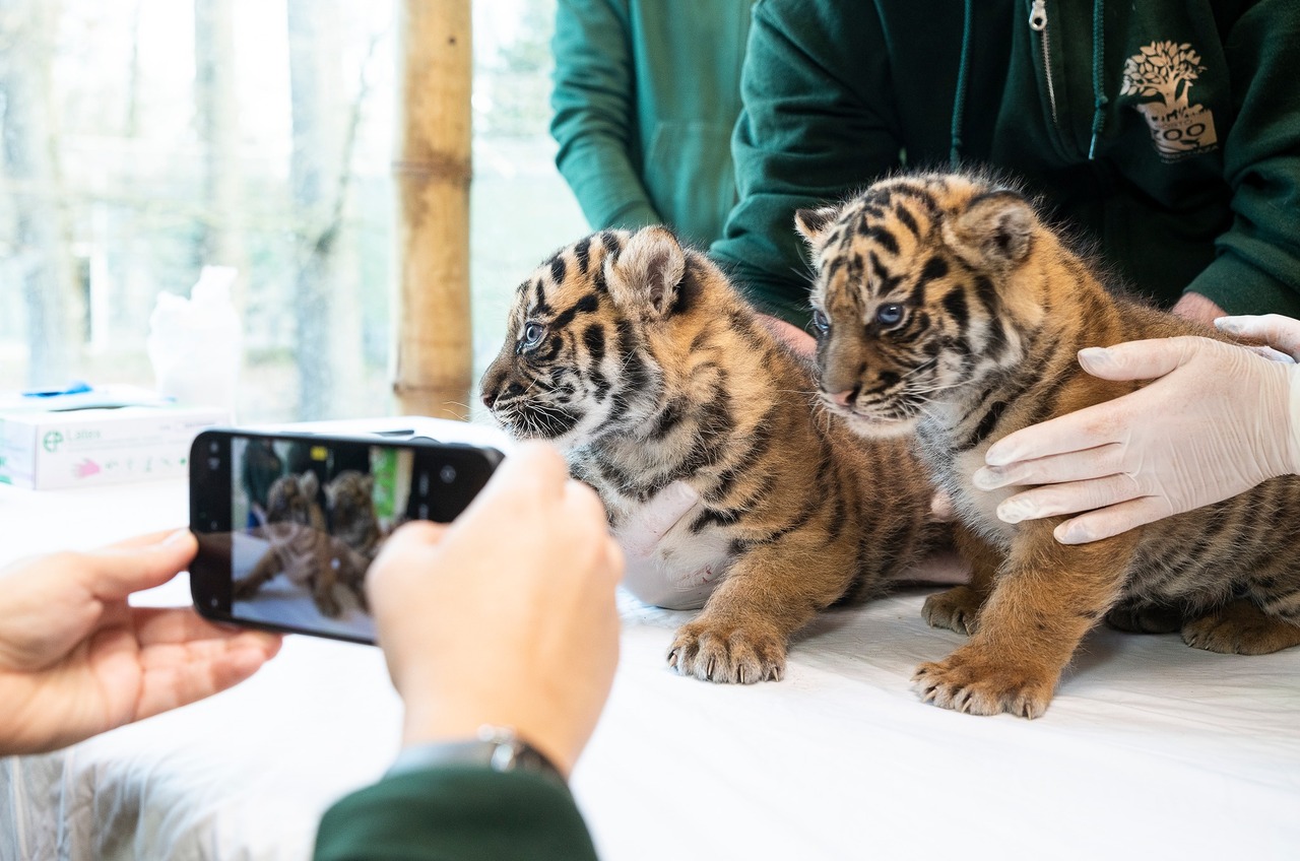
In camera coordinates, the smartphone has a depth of 75.2cm.
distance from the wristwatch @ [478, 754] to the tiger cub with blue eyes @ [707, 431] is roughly 49.2cm
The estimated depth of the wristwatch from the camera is 59.5cm.
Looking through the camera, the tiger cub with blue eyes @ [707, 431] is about 106.4cm away.
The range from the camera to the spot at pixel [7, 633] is 75.0cm.
